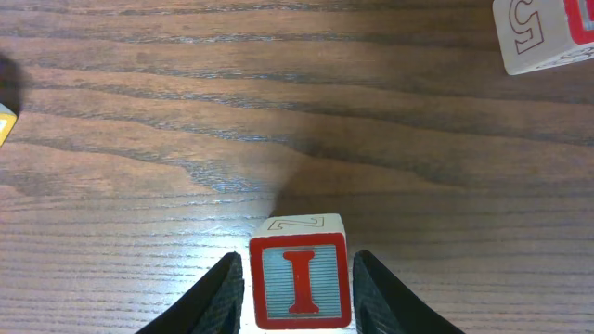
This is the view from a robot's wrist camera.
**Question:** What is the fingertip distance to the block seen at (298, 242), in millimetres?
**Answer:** 13 mm

